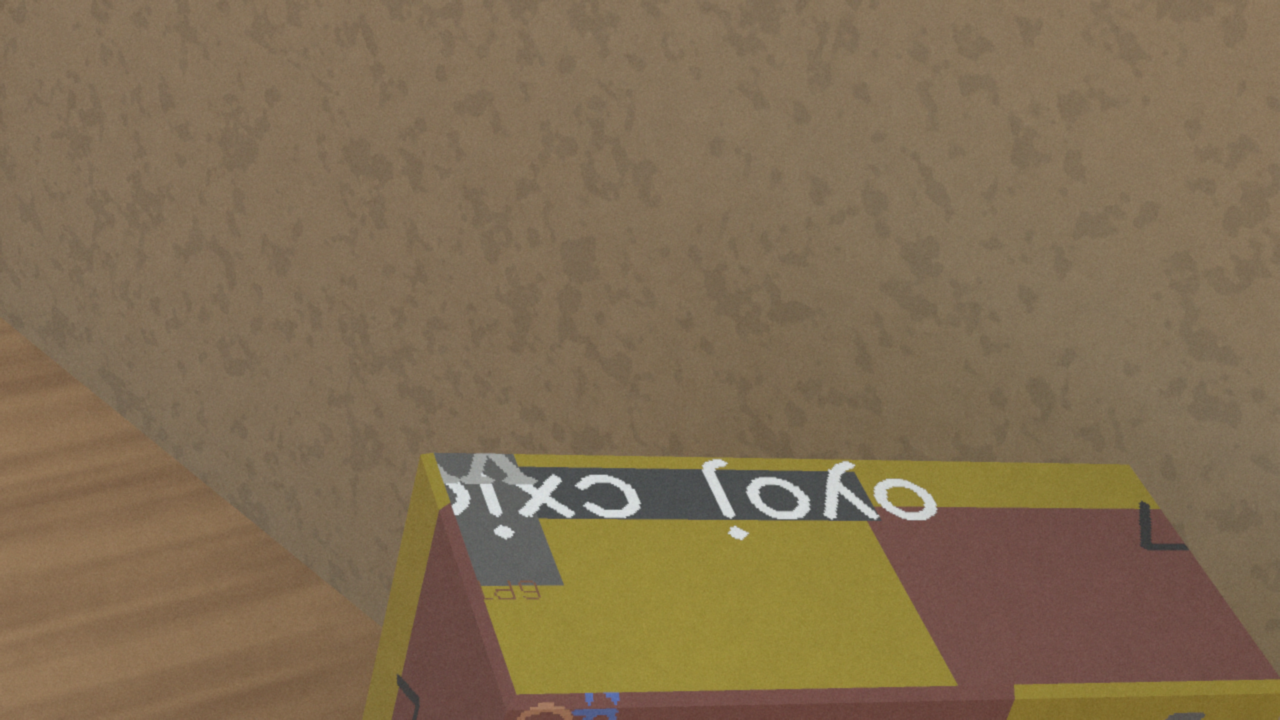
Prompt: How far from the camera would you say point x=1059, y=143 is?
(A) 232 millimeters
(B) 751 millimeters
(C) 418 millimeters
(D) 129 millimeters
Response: A

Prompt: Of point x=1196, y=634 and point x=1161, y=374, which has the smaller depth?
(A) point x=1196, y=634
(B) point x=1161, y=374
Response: A

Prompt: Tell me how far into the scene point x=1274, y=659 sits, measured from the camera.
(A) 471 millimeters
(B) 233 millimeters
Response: B

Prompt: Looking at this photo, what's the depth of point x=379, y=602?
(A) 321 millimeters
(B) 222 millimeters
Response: A

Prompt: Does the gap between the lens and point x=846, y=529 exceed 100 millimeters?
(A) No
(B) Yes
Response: B

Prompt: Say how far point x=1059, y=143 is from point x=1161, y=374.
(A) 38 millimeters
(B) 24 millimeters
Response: B

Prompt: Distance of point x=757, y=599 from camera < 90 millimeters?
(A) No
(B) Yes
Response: A

